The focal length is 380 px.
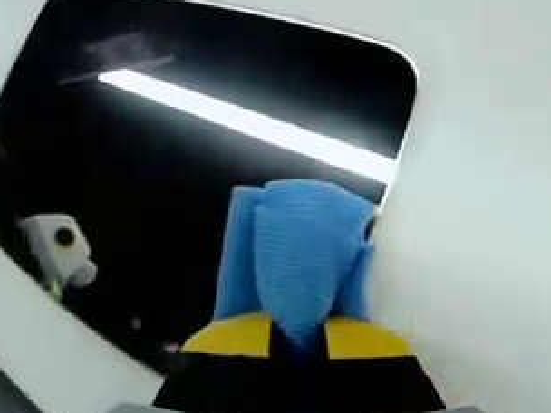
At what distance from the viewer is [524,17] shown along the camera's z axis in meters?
0.126

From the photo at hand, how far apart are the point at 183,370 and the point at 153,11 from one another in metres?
0.163

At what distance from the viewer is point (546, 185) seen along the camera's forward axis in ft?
0.400

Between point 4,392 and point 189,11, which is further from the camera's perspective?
point 4,392

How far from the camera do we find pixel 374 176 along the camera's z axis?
0.133 meters

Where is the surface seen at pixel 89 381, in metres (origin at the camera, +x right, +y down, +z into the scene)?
(-0.093, 0.093, 0.165)

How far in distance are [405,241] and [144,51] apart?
14.3 cm

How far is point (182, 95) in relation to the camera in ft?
0.512

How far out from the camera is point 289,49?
5.72 inches

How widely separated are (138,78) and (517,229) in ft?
0.572

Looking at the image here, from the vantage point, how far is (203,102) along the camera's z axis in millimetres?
153

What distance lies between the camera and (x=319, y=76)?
14.1 centimetres

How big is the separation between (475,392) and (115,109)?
0.199 m

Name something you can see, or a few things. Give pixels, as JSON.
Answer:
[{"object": "mirror", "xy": [249, 122]}]

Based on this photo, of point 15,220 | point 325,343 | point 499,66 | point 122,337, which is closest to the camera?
point 325,343

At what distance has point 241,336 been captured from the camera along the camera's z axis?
9.6cm

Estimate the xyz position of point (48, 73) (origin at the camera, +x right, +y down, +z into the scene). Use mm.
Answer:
(-131, -71, 181)

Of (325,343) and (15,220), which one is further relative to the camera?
(15,220)
